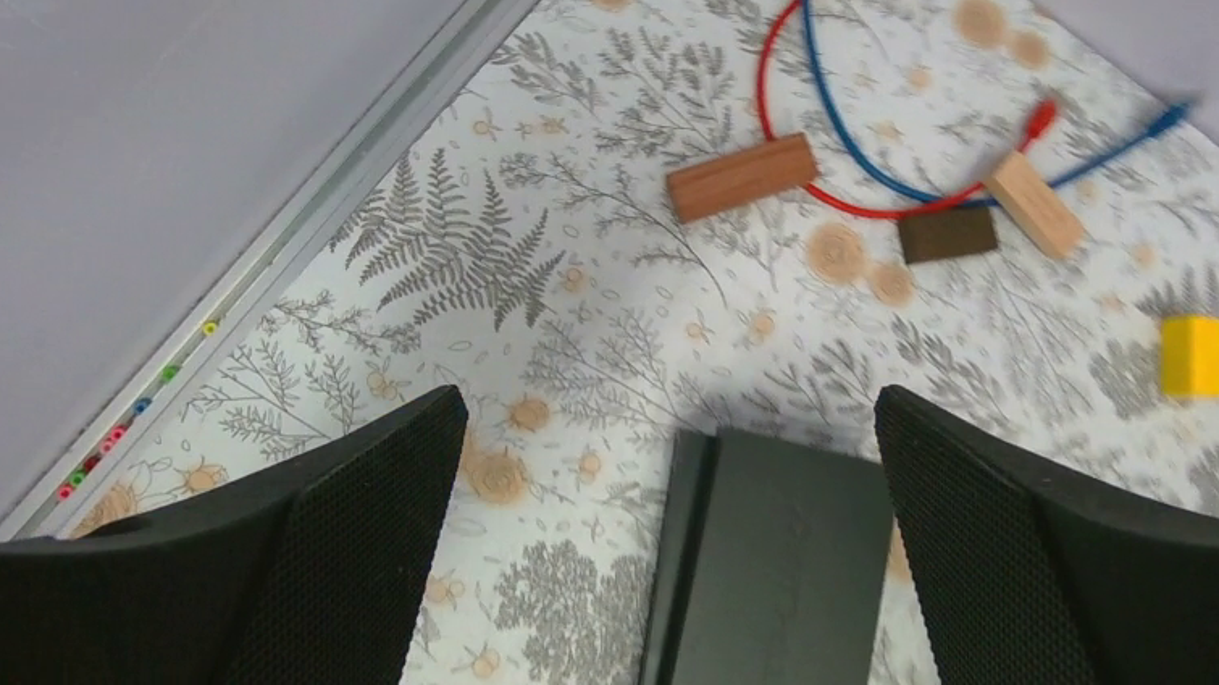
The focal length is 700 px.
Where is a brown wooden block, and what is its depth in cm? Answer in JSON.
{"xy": [948, 233], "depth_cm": 43.7}
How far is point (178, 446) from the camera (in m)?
0.366
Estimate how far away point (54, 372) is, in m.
0.341
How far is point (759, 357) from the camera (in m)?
0.418
